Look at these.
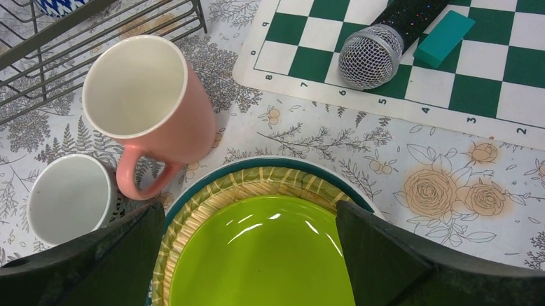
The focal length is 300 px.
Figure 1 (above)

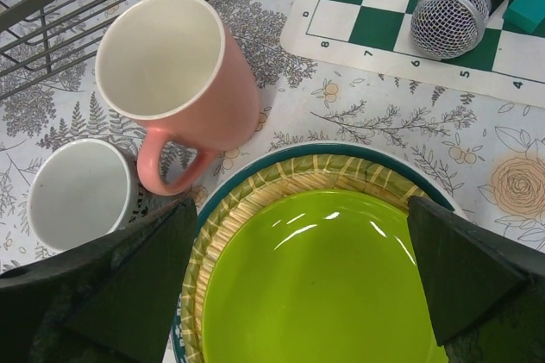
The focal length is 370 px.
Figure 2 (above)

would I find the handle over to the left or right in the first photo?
left

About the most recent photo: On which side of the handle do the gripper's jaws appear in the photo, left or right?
right

